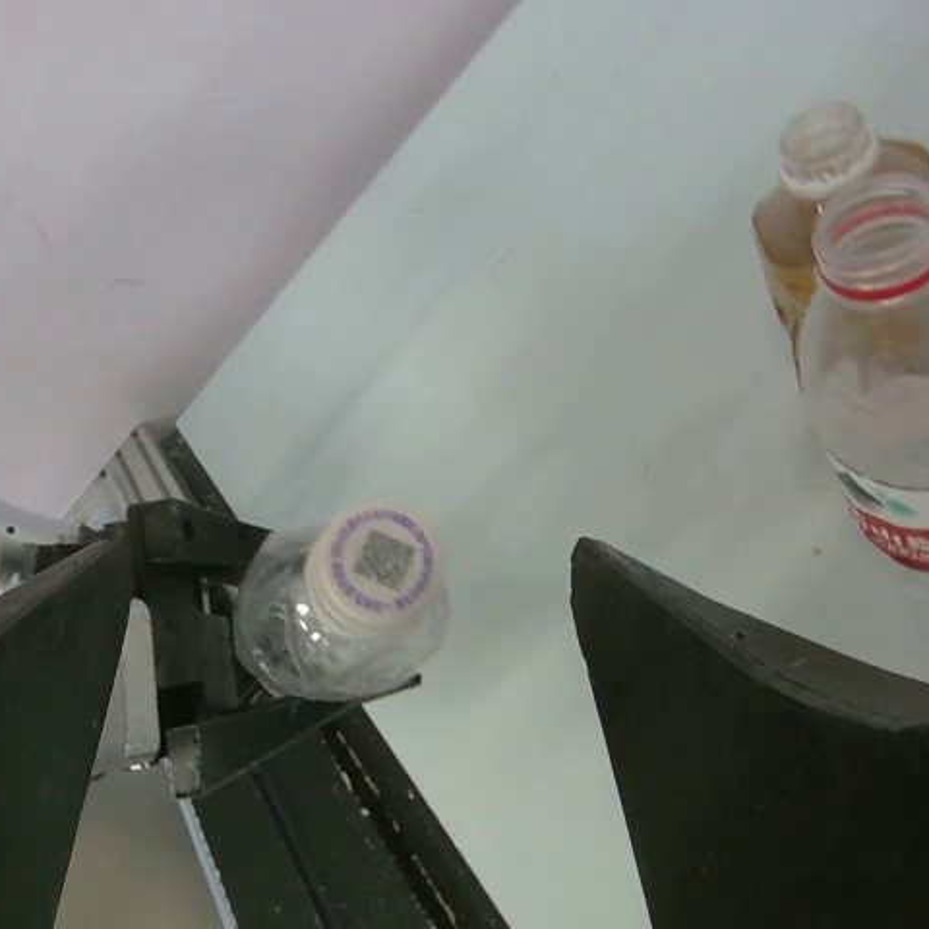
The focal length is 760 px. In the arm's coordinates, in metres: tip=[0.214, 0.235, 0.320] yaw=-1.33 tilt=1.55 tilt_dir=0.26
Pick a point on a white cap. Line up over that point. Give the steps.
White cap: at (374, 569)
Where the gripper would land: (751, 825)
Error right in the picture ≈ -0.017 m
Error up in the picture ≈ 0.018 m
Picture right, in the arm's axes = (cos(yaw), sin(yaw)) = (cos(-1.33), sin(-1.33)) = (0.238, -0.971)
Picture up, in the arm's axes = (-sin(yaw), cos(yaw)) = (0.971, 0.238)
Move = error right * picture right + error up * picture up = -0.017 * (0.238, -0.971) + 0.018 * (0.971, 0.238) = (0.013, 0.021) m
Target = tip + move = (0.214, 0.235) + (0.013, 0.021) = (0.227, 0.256) m
Length of the move = sqrt(0.013^2 + 0.021^2) = 0.025 m
Lined up to begin with (within 0.02 m)? 0.025 >= 0.02, so no
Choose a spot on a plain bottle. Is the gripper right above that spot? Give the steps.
Plain bottle: at (831, 146)
Where the gripper would land: (751, 825)
Error right in the picture ≈ 0.128 m
Error up in the picture ≈ 0.178 m
Picture right, in the arm's axes = (cos(yaw), sin(yaw)) = (cos(-1.33), sin(-1.33)) = (0.238, -0.971)
Picture up, in the arm's axes = (-sin(yaw), cos(yaw)) = (0.971, 0.238)
Move = error right * picture right + error up * picture up = 0.128 * (0.238, -0.971) + 0.178 * (0.971, 0.238) = (0.203, -0.082) m
Target = tip + move = (0.214, 0.235) + (0.203, -0.082) = (0.417, 0.153) m
Length of the move = sqrt(0.203^2 + (-0.082)^2) = 0.219 m
Lined up (within 0.02 m)? 0.219 >= 0.02, so no
